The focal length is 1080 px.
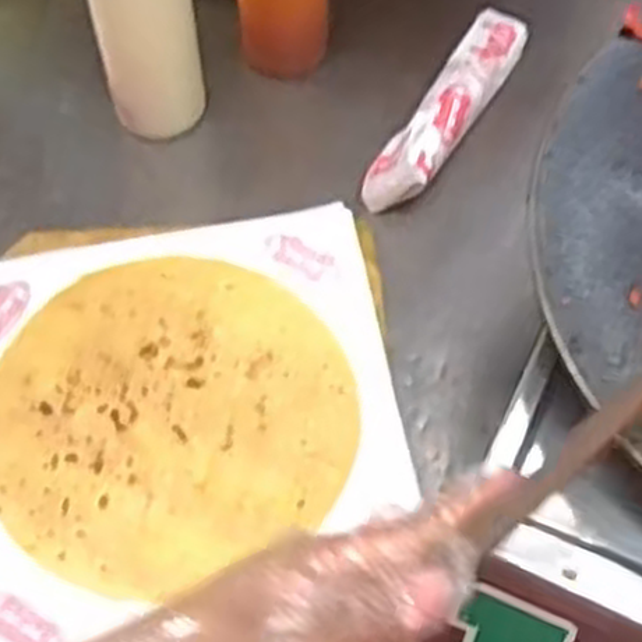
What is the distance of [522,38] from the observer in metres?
0.76

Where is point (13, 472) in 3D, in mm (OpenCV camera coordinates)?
(-172, 85, 613)

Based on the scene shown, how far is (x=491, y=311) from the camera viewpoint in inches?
26.02

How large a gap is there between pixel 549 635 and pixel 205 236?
13.44 inches

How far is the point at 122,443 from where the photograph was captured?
62.3 centimetres

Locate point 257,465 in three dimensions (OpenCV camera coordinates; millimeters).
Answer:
(-36, 82, 612)

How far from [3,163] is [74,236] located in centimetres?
8.6

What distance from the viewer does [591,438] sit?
39.7 cm

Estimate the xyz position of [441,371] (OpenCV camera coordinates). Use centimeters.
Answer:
(7.2, 3.0, 64.0)

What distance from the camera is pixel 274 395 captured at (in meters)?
0.63

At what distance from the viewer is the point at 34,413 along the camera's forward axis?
2.073 ft

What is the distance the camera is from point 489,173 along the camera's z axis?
715 mm

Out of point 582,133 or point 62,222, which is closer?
point 582,133

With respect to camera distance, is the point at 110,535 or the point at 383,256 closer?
the point at 110,535

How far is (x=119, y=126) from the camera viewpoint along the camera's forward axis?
0.74 m

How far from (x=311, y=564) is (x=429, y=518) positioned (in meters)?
0.05

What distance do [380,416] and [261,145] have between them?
23.7cm

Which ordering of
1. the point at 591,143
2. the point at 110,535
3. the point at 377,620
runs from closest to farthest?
the point at 377,620
the point at 591,143
the point at 110,535

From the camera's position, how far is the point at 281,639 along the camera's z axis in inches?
12.98

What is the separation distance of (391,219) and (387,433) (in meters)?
0.15

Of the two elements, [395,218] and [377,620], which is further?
[395,218]

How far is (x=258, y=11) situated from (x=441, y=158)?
16.0 cm

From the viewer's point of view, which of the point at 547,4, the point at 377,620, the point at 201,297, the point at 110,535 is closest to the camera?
the point at 377,620
